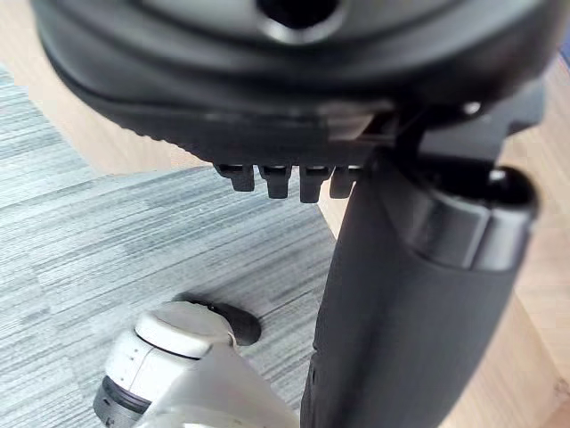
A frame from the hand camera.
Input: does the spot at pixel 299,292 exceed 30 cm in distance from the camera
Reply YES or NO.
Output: YES.
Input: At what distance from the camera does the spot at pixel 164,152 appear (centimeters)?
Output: 49.3
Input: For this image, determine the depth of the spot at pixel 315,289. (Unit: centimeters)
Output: 62.3
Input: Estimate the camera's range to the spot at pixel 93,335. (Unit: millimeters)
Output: 498
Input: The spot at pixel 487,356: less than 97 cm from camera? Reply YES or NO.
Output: YES.
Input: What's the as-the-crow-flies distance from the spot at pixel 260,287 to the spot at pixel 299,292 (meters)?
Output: 0.091
